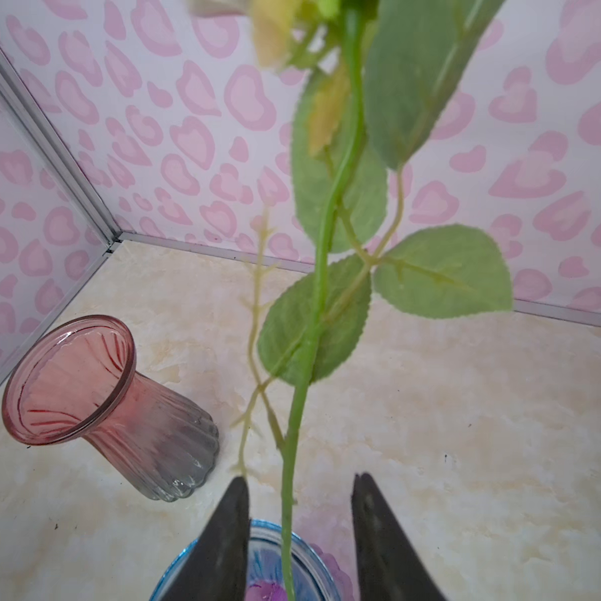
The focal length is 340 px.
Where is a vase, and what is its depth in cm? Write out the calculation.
Pixel: (173, 452)
Endpoints: (21, 360), (219, 445)
Apparent size = √((219 - 21)² + (445 - 360)²) = 215 px
True size ≈ 21.7 cm
Depth = focal length · true size / apparent size = 340 · 21.7 / 215 = 34.3 cm
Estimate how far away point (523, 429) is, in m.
0.383
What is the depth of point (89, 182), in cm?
65.4
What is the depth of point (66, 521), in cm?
39.7
